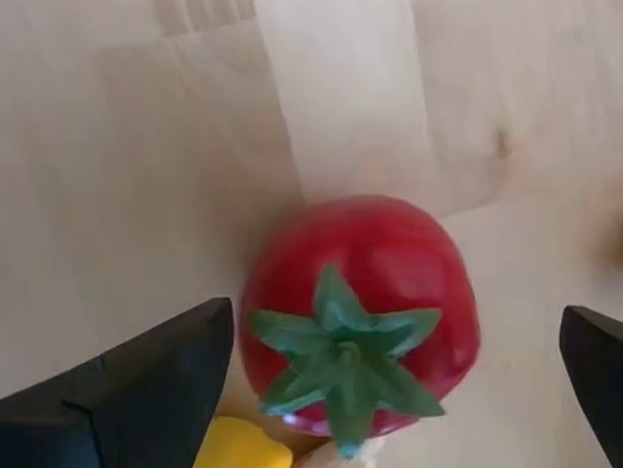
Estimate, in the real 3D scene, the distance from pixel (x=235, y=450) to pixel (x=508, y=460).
13.1 centimetres or so.
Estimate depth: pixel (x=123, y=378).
Approximately 6.9 centimetres.
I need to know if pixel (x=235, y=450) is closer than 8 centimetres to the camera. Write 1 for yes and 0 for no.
0
